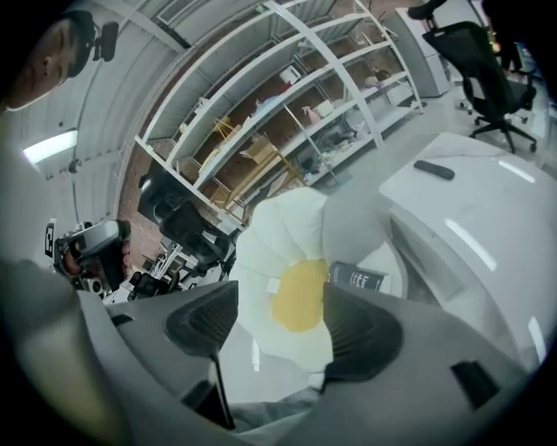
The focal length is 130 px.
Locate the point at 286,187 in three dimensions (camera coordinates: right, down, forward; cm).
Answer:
(5.6, -26.3, 105.2)

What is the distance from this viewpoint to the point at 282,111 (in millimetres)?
1433

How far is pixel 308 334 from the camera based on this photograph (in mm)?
427

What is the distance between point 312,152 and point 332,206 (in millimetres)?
1583

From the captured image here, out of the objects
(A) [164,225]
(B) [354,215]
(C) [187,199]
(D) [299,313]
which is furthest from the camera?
(C) [187,199]

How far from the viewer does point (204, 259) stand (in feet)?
3.692

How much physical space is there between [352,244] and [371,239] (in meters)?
0.060

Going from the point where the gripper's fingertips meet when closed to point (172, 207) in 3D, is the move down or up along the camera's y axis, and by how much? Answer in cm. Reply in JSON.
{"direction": "up", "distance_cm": 16.2}

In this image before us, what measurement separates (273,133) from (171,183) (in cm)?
151.3

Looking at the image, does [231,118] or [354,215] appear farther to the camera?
[231,118]

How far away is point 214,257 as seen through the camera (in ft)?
3.900

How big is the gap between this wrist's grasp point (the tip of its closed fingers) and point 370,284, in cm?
32.7

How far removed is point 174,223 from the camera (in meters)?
0.979

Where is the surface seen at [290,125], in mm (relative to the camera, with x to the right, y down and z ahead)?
(138, -1259, 1537)

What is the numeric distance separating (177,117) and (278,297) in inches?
83.50

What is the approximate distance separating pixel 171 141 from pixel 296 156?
1817mm

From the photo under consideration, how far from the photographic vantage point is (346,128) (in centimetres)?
148.6

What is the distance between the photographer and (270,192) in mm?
1099

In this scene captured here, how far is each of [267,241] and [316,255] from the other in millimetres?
270

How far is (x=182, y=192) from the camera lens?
149.4cm

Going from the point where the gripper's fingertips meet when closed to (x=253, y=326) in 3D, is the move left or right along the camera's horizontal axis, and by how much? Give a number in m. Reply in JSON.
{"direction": "left", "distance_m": 0.131}

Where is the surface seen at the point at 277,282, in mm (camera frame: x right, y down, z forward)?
(-16, 354, 700)

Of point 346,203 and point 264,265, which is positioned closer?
point 346,203

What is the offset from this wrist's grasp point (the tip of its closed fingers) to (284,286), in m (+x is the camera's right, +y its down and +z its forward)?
(0.030, 0.302, 0.554)

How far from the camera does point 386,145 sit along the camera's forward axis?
1086 millimetres

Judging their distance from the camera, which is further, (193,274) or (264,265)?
(193,274)

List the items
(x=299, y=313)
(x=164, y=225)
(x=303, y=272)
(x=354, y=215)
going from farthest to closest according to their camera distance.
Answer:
(x=164, y=225) > (x=303, y=272) > (x=299, y=313) > (x=354, y=215)
